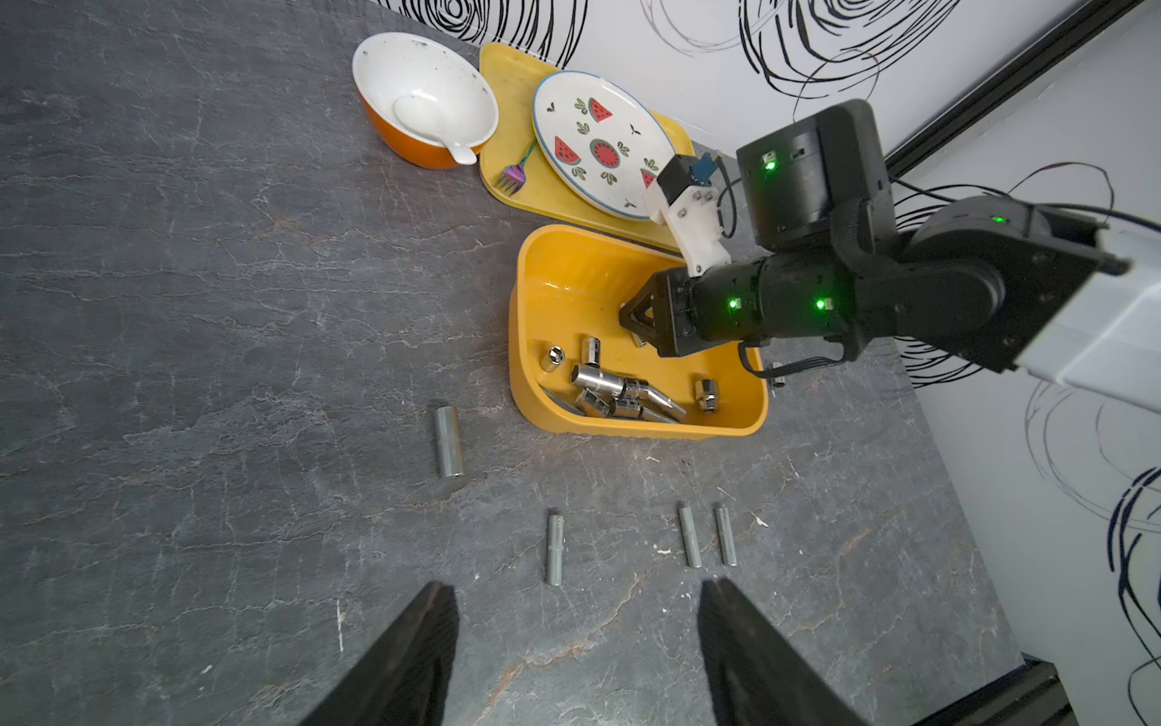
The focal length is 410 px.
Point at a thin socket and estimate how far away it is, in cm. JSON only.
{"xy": [445, 414], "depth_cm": 29.5}
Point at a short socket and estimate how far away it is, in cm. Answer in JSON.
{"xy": [554, 356], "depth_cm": 35.2}
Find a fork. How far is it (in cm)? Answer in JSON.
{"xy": [510, 183], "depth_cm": 41.2}
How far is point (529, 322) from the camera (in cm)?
36.7
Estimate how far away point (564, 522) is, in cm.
32.0
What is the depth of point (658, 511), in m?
0.360
